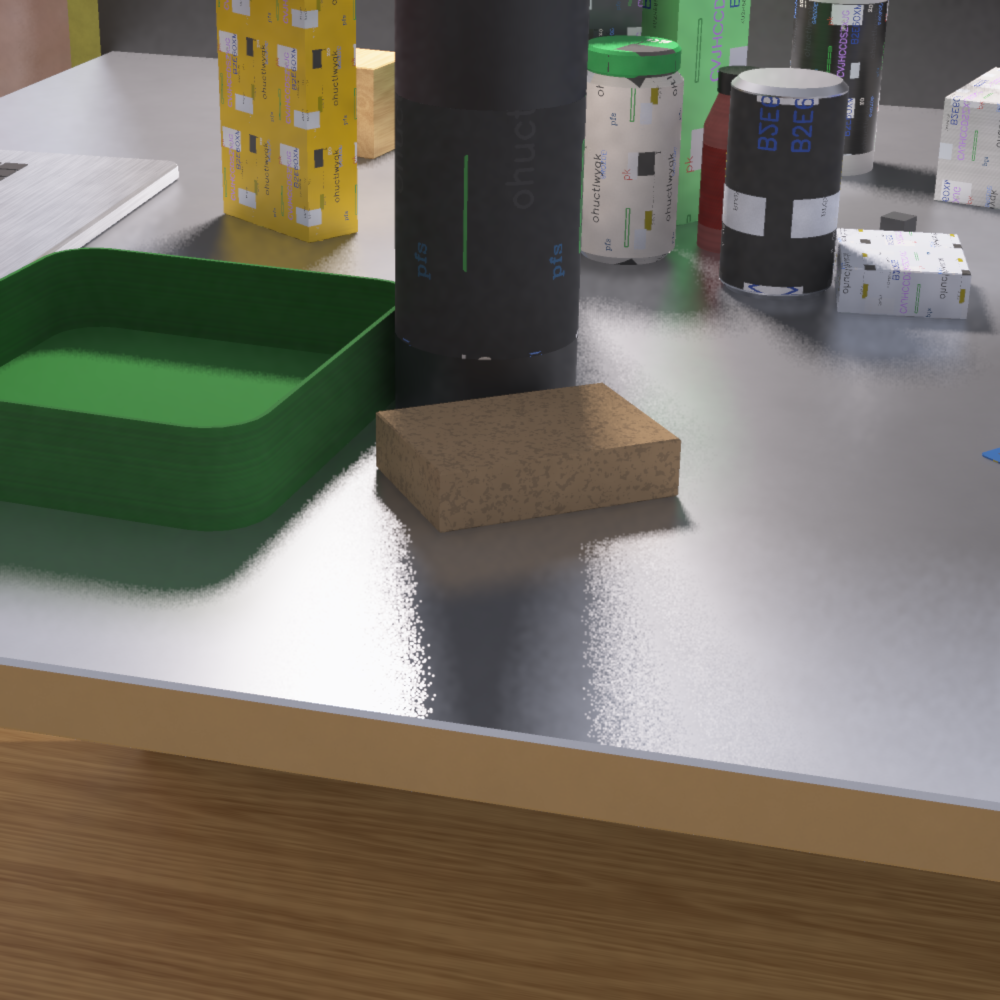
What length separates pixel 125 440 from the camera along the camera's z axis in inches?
32.16

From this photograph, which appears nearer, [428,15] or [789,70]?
[428,15]

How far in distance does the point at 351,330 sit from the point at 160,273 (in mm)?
109

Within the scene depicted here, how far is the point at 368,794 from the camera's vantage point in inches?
78.98

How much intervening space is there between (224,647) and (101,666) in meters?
0.045

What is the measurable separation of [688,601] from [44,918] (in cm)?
119.1

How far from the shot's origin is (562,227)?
0.900 meters

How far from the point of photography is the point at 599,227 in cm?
118.3

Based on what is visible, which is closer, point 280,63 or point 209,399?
point 209,399

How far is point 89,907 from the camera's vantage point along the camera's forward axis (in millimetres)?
1818

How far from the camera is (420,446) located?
2.762 feet

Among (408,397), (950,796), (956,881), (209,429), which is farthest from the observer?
(956,881)

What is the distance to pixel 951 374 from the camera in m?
1.022

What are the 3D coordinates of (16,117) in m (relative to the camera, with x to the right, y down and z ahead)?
(-0.376, -0.297, 1.533)

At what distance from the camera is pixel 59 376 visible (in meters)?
0.985

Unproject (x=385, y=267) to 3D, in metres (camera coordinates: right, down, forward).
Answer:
(-0.068, -0.139, 1.180)

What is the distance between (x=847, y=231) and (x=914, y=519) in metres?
0.366

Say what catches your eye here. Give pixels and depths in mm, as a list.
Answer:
- jar [631,149]: 1160 mm
- can [782,182]: 1102 mm
